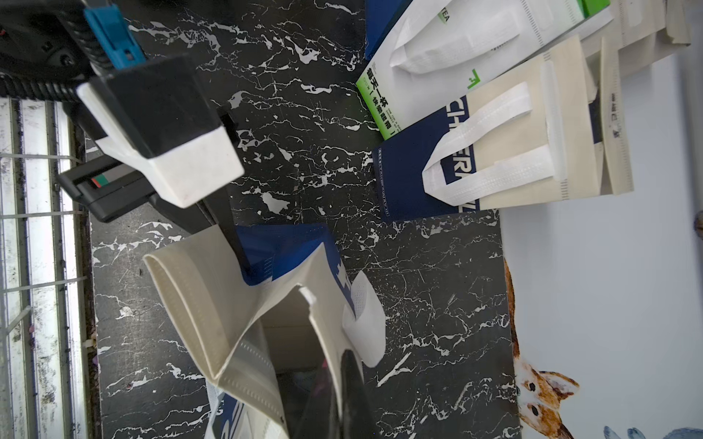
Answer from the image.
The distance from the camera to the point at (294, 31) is 0.395 m.
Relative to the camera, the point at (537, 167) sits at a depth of 0.211 m.
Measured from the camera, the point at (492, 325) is 0.517 m away.
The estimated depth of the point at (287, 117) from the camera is 0.385 m.
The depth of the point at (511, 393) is 0.527 m.
